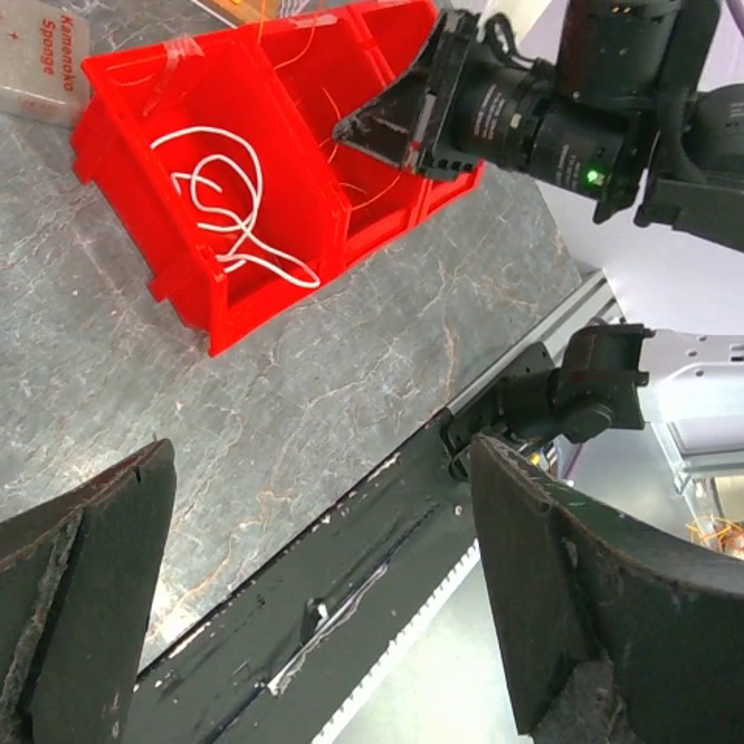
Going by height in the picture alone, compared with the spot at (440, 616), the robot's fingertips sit higher.
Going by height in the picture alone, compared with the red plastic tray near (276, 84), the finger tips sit lower.
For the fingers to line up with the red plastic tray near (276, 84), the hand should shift 31 mm to the left.
